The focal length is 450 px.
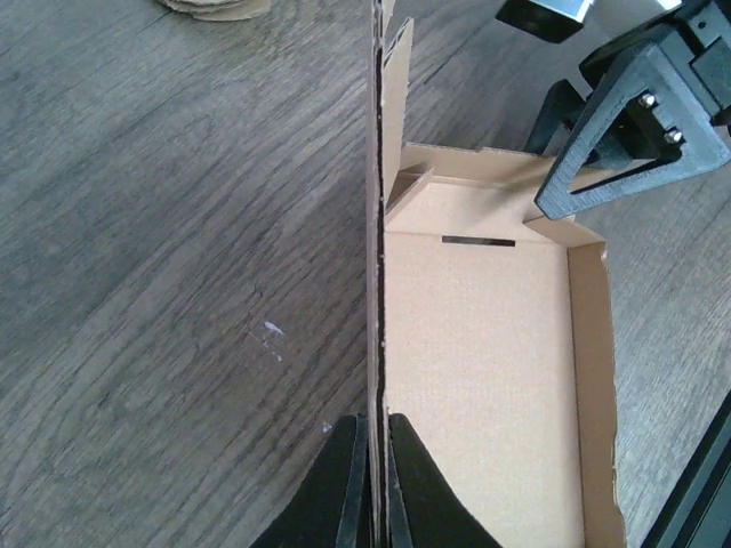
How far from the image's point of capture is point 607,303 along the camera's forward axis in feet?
0.894

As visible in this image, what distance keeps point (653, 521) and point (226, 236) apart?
32.1cm

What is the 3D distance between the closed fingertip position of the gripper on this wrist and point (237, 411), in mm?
171

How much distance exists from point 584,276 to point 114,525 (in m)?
0.301

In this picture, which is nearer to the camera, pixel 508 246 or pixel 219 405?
pixel 219 405

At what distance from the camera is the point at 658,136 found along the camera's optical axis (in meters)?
0.206

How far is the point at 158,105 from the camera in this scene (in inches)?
10.37

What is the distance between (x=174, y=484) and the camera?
23.2 centimetres

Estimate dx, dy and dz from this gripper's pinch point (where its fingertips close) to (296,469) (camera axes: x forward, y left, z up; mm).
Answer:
(150, 41, -71)

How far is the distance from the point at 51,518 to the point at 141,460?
4.7 centimetres

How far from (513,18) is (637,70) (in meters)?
0.085

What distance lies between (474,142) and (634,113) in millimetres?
108

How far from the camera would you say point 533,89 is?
0.318m

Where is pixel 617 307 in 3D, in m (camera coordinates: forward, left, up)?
(0.303, -0.169, -0.020)

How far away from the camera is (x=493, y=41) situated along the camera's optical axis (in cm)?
31.8

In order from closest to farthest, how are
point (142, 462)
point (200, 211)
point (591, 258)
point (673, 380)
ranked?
1. point (142, 462)
2. point (200, 211)
3. point (591, 258)
4. point (673, 380)

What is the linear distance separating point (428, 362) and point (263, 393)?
95 mm

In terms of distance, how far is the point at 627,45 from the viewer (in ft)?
0.687

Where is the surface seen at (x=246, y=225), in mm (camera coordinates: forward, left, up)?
(262, 73, 31)

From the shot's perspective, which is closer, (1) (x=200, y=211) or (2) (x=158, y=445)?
(2) (x=158, y=445)

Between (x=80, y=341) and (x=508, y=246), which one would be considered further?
(x=508, y=246)

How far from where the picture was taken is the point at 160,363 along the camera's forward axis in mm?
241

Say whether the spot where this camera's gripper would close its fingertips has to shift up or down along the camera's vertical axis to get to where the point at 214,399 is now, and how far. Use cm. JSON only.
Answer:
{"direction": "down", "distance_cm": 3.1}

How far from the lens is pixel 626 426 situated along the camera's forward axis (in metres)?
0.290

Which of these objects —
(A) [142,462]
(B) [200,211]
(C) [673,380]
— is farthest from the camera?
(C) [673,380]

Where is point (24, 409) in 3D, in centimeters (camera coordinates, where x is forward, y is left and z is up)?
(22.5, 17.6, -6.7)

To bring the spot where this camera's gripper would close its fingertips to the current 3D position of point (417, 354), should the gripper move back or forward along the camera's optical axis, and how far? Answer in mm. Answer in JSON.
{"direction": "forward", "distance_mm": 163}
